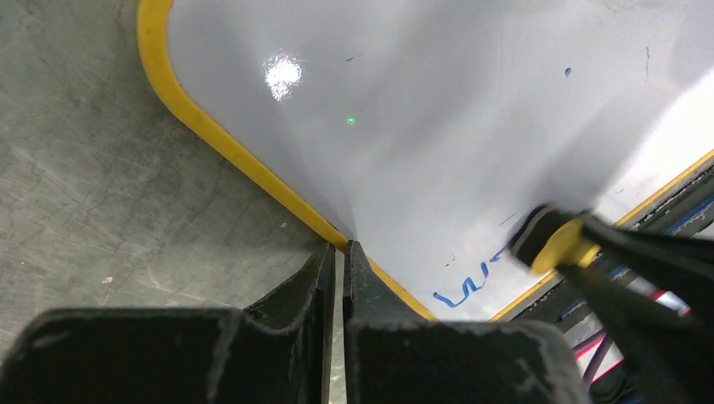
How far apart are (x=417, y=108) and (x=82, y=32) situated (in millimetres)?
94

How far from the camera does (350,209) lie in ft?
0.46

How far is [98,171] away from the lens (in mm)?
96

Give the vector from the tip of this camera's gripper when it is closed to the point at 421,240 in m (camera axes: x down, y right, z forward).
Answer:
(0.000, 0.037, 0.023)

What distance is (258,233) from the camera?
132 millimetres

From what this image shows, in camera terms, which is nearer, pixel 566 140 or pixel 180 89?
pixel 180 89

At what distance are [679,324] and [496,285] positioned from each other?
91 mm

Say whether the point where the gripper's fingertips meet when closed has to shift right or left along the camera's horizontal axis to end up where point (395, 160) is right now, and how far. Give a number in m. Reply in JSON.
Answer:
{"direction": "right", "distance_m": 0.021}

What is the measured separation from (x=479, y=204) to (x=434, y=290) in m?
0.06

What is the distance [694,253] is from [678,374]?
0.198 feet

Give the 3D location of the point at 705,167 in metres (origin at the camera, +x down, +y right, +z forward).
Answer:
(-0.028, 0.269, 0.277)

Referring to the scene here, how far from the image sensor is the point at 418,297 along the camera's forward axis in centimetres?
20.4

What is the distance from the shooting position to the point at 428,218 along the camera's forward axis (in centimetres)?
16.5

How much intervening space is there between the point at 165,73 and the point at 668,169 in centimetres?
30.0

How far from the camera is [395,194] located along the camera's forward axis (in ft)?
0.48

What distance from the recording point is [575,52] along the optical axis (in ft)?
0.46

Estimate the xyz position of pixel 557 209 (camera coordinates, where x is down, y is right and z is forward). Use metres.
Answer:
(0.003, 0.111, 0.198)

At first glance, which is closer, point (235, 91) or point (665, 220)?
point (235, 91)

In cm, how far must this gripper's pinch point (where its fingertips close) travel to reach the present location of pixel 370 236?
1.5

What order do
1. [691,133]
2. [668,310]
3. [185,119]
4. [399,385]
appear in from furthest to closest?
[691,133] → [668,310] → [185,119] → [399,385]

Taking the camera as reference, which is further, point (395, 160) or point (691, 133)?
point (691, 133)

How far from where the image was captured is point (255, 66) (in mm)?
96

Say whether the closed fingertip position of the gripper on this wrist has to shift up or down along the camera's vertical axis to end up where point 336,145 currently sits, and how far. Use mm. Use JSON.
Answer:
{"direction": "up", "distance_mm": 37}

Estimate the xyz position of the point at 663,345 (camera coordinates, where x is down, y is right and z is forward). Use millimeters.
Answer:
(61, 132, 155)

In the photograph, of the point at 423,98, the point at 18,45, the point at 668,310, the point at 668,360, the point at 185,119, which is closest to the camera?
the point at 18,45

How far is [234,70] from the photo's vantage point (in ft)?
0.31
